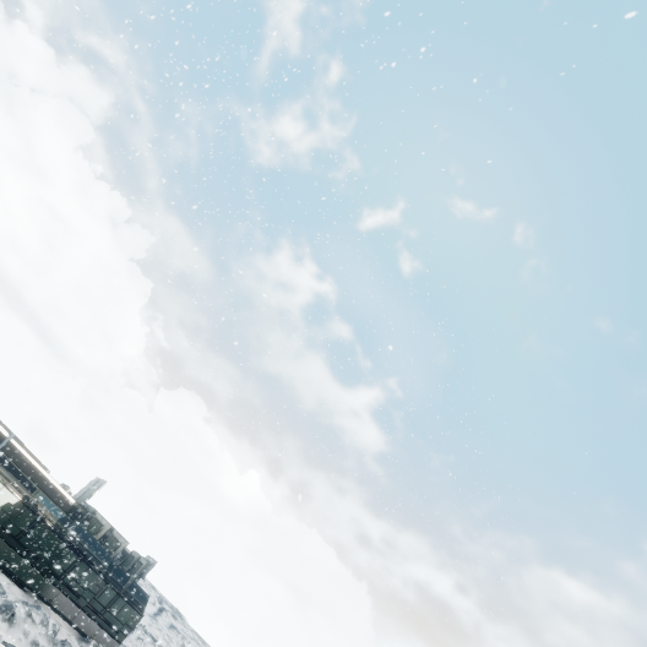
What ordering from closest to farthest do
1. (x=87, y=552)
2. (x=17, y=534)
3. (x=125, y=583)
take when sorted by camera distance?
(x=17, y=534), (x=87, y=552), (x=125, y=583)

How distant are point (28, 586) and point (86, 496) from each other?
8082 millimetres

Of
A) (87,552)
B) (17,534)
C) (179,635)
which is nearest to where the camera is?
(17,534)

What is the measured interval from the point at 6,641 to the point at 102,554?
7487 mm

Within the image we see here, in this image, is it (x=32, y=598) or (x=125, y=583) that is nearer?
(x=32, y=598)

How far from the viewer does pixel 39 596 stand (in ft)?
73.5

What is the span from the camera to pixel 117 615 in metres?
24.6

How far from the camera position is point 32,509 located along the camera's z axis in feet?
75.6

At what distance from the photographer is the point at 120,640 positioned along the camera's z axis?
80.2 ft

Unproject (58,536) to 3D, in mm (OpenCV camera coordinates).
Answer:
(-16142, 13111, 23552)

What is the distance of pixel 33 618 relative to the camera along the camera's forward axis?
1932 centimetres

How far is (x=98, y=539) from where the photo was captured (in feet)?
86.7

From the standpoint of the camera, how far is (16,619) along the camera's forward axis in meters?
18.5

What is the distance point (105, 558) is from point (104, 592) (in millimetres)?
2016

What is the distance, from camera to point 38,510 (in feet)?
77.2

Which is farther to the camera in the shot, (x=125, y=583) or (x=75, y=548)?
(x=125, y=583)

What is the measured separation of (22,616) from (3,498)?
664cm

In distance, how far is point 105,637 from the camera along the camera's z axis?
24.0m

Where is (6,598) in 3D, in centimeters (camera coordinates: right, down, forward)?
(-1536, 1348, 1866)

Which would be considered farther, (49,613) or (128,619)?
(128,619)

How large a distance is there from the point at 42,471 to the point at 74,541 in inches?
219

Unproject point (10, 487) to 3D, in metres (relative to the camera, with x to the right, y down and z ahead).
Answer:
(-18.34, 9.75, 22.84)

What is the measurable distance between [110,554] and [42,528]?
4645 millimetres
